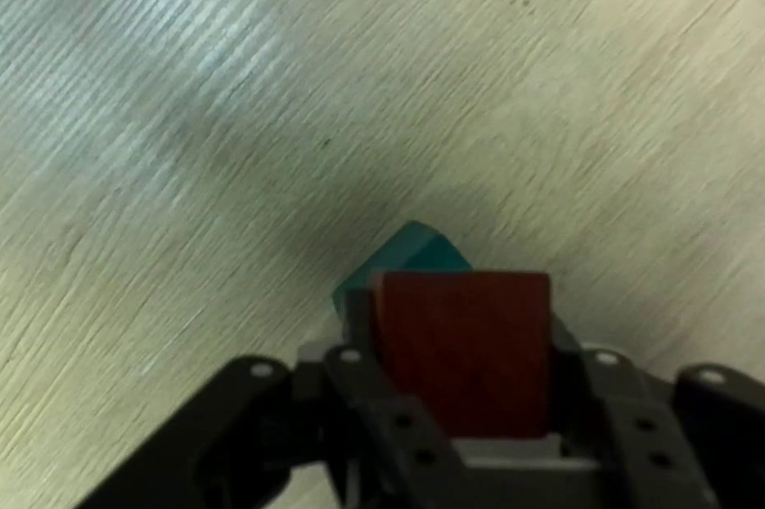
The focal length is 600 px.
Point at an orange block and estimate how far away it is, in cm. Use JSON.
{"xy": [464, 354], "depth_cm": 13.9}
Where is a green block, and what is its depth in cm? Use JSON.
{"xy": [402, 252], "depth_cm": 24.0}
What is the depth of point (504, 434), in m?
0.137
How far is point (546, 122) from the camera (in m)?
0.265
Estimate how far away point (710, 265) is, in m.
0.281
